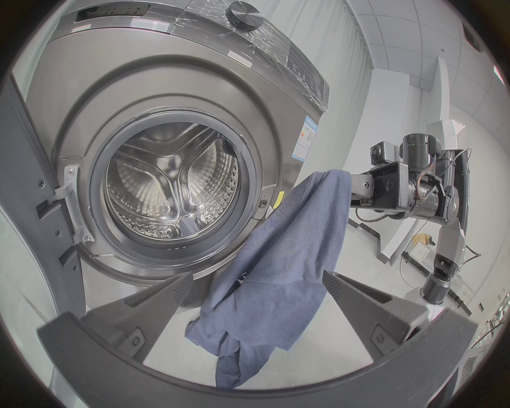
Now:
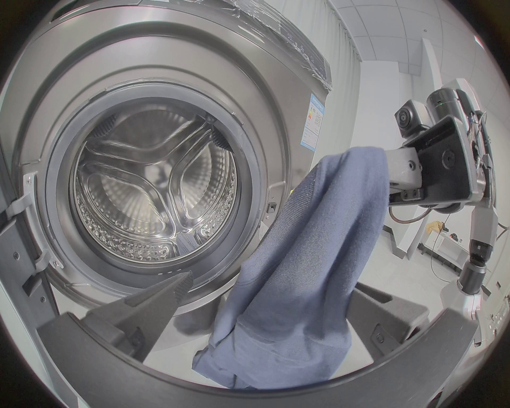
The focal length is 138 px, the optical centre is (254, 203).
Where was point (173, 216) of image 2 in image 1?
[178, 201]
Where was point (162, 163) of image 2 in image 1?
[173, 155]
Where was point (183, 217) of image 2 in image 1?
[187, 203]
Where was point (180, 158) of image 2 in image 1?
[190, 152]
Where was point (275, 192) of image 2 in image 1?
[267, 192]
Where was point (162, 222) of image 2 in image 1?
[168, 206]
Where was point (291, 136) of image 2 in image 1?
[284, 151]
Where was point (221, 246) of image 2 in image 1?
[220, 230]
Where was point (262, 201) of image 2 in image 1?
[255, 198]
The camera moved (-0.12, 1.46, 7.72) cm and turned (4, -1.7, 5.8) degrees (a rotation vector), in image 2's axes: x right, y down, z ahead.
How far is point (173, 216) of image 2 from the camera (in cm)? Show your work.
Same point in image 1: (178, 201)
Lens distortion: too large to triangulate
Estimated depth ≈ 44.1 cm
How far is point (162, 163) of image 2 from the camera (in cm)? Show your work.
Same point in image 1: (173, 155)
Lens distortion: too large to triangulate
Estimated depth ≈ 35.2 cm
